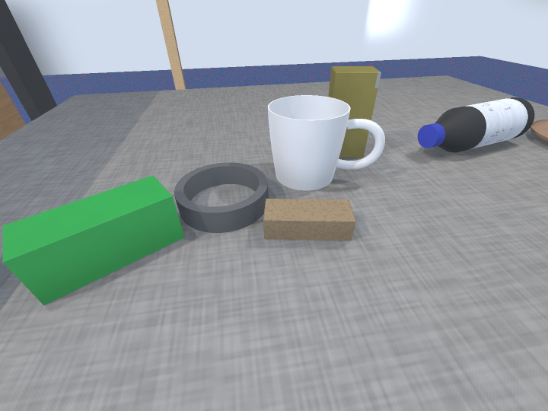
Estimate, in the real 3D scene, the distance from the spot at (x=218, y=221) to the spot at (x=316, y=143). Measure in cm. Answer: ~12.0 cm
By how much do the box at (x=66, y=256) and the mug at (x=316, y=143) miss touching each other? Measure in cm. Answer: ~12.1 cm
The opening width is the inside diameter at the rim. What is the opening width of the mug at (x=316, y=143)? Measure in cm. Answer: ~8.4 cm
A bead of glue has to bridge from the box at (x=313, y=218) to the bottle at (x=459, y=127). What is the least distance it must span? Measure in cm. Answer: ~17.7 cm
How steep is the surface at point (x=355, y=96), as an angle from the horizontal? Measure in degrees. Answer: ~90°
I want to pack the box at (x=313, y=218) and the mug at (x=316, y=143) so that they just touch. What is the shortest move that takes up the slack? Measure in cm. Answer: ~4.5 cm
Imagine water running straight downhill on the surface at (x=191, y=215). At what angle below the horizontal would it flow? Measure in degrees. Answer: ~90°
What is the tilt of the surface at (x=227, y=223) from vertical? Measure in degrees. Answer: ~0°
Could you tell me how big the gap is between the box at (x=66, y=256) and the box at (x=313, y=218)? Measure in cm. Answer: ~7.3 cm
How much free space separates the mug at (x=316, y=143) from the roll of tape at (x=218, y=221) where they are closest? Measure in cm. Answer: ~2.2 cm
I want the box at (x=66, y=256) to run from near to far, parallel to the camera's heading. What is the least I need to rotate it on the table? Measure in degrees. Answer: ~51°
